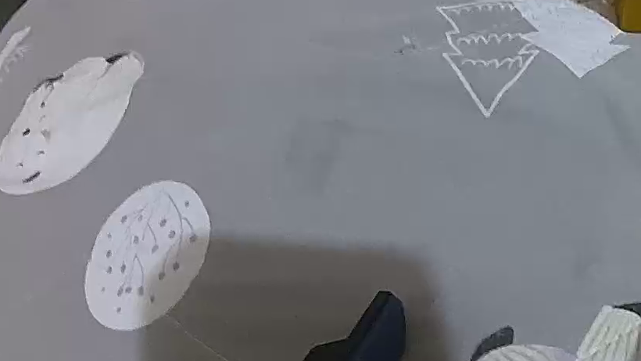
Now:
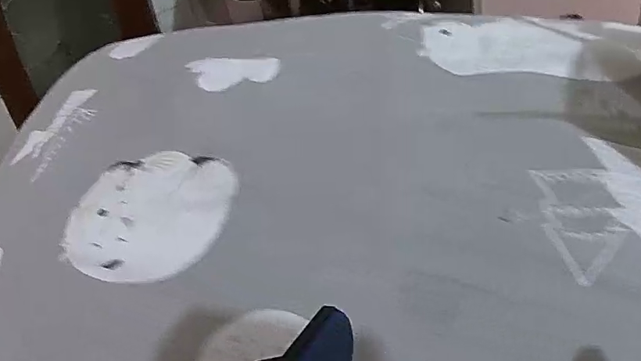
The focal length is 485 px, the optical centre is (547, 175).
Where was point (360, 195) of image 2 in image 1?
[255, 54]
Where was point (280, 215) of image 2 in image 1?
[177, 89]
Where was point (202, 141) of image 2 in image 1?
[119, 42]
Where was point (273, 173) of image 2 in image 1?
[176, 52]
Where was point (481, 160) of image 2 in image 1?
[383, 2]
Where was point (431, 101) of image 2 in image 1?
out of view
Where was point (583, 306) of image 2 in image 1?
[484, 137]
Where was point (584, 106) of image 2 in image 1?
out of view
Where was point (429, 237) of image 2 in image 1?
[318, 82]
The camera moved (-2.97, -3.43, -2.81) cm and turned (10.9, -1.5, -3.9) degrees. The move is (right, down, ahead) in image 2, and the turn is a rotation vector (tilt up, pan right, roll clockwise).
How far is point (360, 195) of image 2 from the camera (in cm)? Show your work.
In image 1: (255, 54)
Lens distortion: too large to triangulate
Depth by eye ≈ 21.1 cm
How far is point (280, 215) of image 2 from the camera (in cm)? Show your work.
In image 1: (177, 89)
Lens distortion: too large to triangulate
Depth by eye ≈ 19.8 cm
